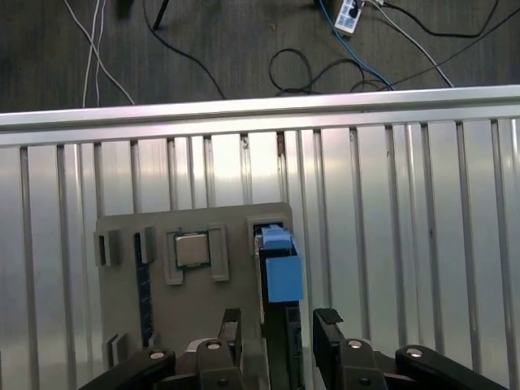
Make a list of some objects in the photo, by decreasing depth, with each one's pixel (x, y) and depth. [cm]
black cable: [307, 89], 119.6 cm
white power strip: [346, 24], 118.7 cm
blue plastic block: [275, 237], 19.1 cm
blue plastic block: [283, 274], 18.9 cm

